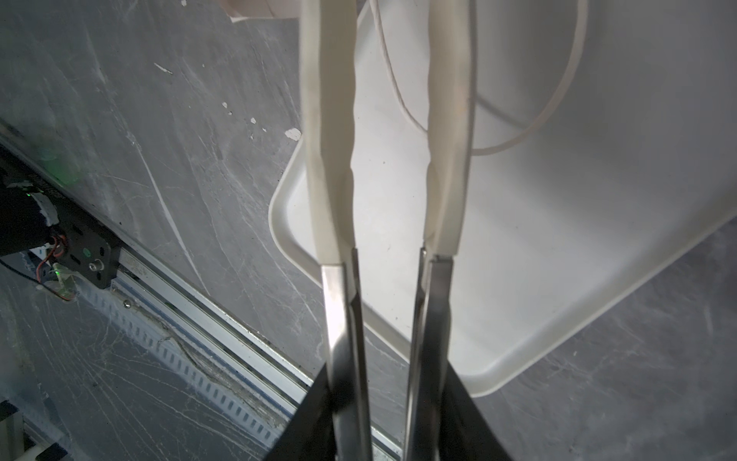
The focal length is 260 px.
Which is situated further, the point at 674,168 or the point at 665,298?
the point at 665,298

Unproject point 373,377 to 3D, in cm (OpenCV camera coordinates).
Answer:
(-1.1, 13.6, 24.3)

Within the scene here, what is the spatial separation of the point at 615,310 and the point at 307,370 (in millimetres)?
266

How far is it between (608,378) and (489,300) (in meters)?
0.100

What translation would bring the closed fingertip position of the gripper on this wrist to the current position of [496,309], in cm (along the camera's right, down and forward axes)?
(8.2, 0.9, 9.5)

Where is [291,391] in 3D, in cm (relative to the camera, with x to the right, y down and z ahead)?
(-10.1, 16.9, 27.5)

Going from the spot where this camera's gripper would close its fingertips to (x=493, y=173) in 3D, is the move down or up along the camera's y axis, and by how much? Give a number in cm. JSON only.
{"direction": "up", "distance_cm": 8.0}

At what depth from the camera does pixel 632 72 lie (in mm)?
134

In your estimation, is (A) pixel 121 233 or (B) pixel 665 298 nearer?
(B) pixel 665 298

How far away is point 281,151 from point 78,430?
604 mm

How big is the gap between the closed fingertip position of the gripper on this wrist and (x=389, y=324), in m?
0.127

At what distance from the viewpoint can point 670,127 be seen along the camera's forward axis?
0.136m

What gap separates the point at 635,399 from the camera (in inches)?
7.31

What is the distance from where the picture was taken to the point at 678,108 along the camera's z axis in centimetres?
13.3

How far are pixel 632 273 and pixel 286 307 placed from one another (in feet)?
0.873

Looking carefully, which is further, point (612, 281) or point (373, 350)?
point (373, 350)

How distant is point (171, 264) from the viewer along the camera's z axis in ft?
0.898

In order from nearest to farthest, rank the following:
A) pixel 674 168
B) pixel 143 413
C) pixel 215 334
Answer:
pixel 674 168 < pixel 215 334 < pixel 143 413

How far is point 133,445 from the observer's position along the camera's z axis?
39.0 cm

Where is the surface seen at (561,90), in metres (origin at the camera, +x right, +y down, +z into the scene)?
(0.098, -0.069, 0.144)

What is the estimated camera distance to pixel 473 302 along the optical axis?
192 millimetres

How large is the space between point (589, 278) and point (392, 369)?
0.554 ft

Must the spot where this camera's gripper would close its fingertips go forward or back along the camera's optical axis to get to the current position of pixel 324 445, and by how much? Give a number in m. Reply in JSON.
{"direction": "back", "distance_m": 0.036}

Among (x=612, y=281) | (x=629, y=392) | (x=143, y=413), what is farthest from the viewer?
(x=143, y=413)

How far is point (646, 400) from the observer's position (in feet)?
0.602

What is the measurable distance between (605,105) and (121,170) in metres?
0.400

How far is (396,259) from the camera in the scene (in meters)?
0.200
